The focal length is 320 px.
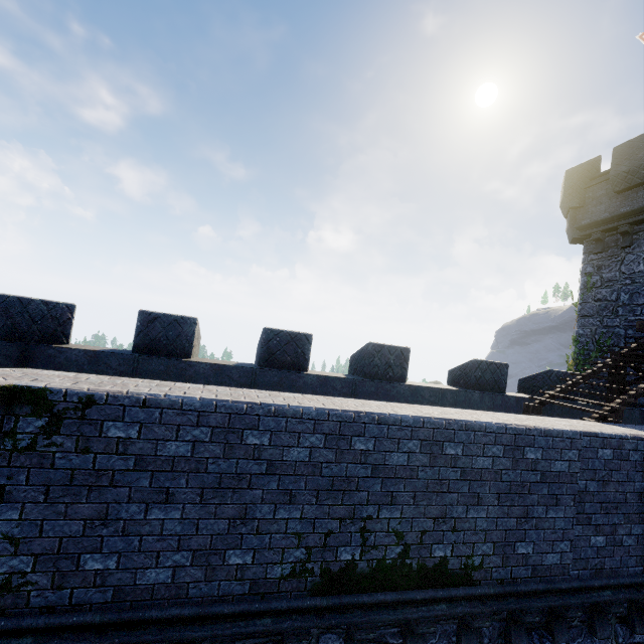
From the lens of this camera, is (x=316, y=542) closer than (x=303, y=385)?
Yes

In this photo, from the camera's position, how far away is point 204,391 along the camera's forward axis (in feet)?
14.5

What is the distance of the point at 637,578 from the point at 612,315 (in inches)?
415

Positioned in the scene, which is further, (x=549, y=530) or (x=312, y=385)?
(x=312, y=385)

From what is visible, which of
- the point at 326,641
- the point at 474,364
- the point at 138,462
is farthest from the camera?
the point at 474,364

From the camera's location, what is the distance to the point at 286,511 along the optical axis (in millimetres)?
4250

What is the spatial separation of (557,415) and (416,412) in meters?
8.34

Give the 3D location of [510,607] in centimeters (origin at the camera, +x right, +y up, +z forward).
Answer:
(303, -459, 518)

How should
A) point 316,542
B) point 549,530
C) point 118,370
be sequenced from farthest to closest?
point 118,370
point 549,530
point 316,542

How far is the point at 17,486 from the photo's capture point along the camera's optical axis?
11.6 ft

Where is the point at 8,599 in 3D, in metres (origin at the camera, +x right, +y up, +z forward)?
(-3.40, -3.00, 3.49)

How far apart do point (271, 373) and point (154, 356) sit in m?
2.76

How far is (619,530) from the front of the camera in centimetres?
571

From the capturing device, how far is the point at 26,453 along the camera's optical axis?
356cm

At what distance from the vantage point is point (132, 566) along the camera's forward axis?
379 centimetres

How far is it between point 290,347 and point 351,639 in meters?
5.73

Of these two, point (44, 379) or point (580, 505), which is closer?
point (44, 379)

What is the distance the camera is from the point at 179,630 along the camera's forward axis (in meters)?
3.99

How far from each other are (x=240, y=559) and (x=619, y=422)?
10562mm

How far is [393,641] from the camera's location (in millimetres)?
5117

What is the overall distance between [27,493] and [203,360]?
4.62 m

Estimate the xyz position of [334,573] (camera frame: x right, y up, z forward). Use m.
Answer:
(0.17, -3.43, 4.39)

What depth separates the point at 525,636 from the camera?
556 cm
